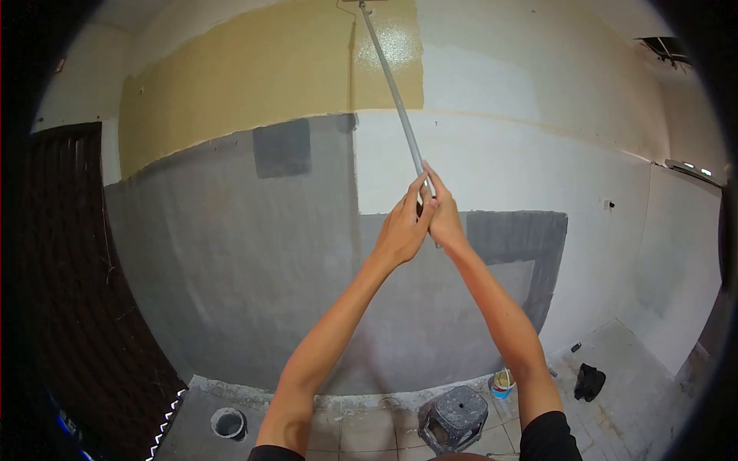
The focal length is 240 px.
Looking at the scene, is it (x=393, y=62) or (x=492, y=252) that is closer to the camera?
(x=393, y=62)

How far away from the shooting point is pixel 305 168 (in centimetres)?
102.5

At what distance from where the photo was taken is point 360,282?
1.232ft

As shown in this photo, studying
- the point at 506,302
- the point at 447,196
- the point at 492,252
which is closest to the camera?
the point at 506,302

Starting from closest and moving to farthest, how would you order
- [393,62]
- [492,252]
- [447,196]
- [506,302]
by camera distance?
[506,302]
[447,196]
[393,62]
[492,252]

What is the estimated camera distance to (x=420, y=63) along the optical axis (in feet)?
2.869

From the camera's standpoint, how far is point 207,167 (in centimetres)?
98.9

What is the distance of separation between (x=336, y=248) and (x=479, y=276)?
886 millimetres

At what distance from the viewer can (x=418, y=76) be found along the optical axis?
0.891 metres

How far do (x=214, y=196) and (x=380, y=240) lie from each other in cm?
109.6

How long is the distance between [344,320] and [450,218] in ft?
0.786

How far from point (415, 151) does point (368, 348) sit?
1305 millimetres

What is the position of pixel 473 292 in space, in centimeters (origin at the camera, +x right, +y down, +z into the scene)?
(16.5, 9.1, 36.5)

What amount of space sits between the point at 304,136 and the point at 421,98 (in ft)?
1.830

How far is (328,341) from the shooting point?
32.7 centimetres

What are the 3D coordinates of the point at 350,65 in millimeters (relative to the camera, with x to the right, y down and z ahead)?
(-112, -779, 851)

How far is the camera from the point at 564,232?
118.6 cm

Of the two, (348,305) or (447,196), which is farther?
(447,196)

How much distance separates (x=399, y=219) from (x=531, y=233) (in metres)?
1.181

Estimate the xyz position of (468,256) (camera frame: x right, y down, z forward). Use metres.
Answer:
(0.149, 0.029, 0.356)

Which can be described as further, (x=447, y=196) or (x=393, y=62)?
(x=393, y=62)

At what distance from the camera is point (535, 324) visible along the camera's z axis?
1.383 metres

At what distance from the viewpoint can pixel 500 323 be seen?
325 millimetres
